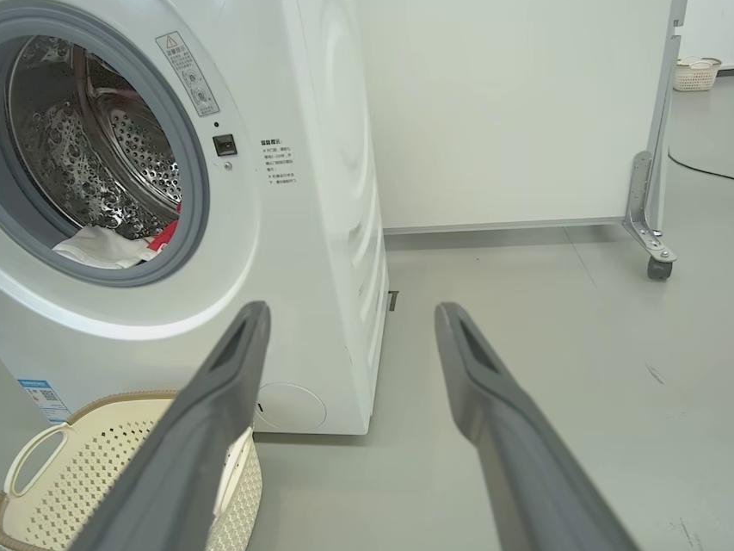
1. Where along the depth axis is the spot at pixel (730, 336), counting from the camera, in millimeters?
Somewhere near 811 mm.
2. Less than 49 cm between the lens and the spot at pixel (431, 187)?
no
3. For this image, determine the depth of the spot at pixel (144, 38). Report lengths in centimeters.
Its depth is about 40.9 cm.
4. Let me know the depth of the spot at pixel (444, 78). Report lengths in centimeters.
About 95.9 cm.
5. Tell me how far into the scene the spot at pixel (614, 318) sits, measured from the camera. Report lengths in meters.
0.893 m from the camera.
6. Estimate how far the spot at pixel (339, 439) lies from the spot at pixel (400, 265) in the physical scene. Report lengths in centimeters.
Roughly 59.9 cm.
